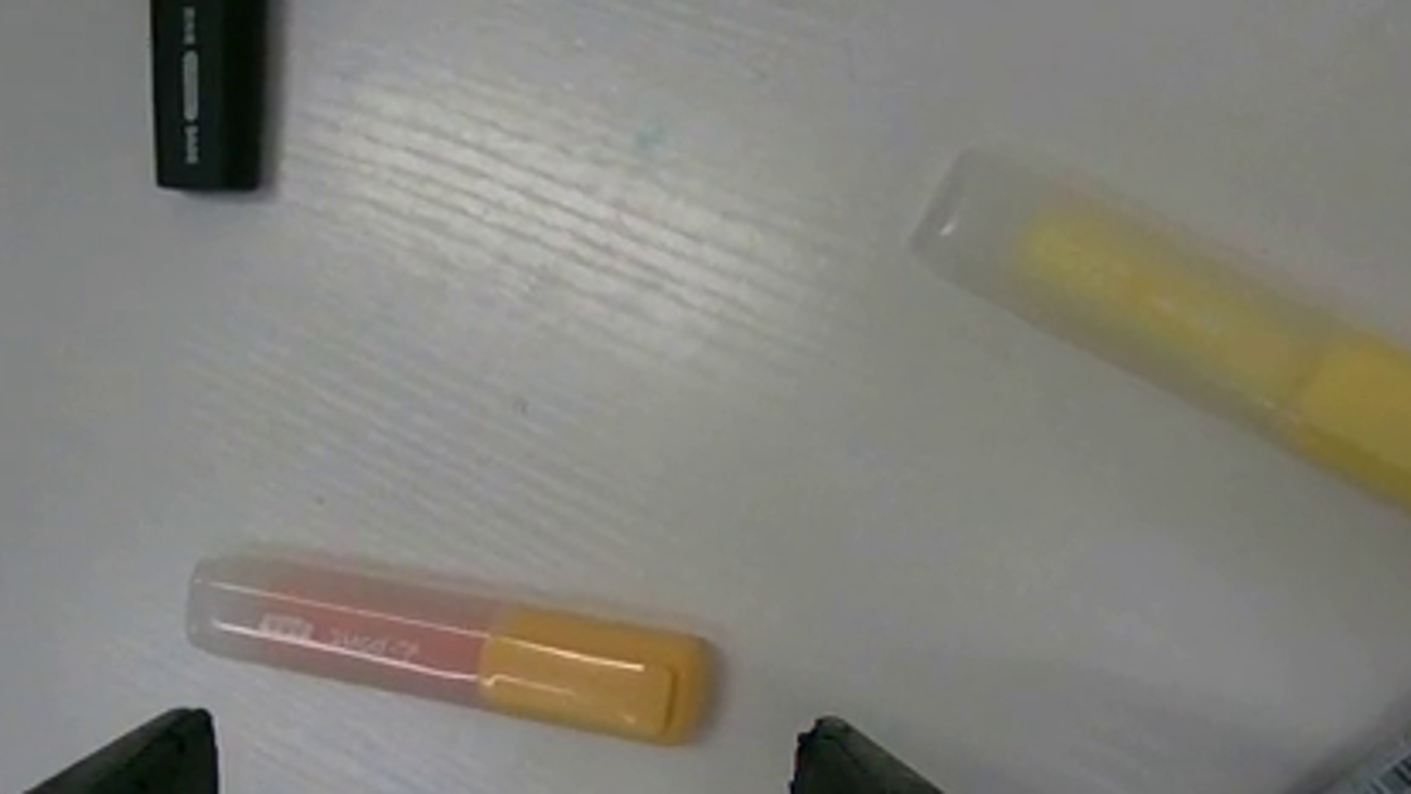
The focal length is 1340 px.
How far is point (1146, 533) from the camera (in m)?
0.254
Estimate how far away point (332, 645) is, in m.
0.295
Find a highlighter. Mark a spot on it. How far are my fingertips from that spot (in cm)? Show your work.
Where the fingertips would meet: at (498, 745), depth ~ 14.9 cm
Highlighter: at (1024, 240), depth ~ 24.6 cm
Forward = object depth - fingertip depth = 24.6 - 14.9 = 9.7 cm
Right of the fingertips ~ 9.3 cm
Down from the fingertips ~ -8.1 cm
Straight-line distance = sqrt(forward**2 + right**2 + down**2) = sqrt(9.7**2 + 9.3**2 + (-8.1)**2) = 15.7 cm
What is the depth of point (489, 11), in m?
0.278
